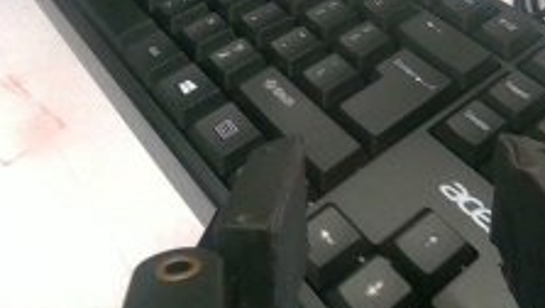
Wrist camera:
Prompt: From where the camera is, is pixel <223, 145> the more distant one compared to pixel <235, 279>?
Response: Yes

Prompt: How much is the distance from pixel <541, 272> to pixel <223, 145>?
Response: Around 104 mm.

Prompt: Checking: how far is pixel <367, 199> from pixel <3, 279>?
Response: I'd say 107 mm.

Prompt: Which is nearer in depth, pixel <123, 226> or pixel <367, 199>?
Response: Pixel <367, 199>, I think.

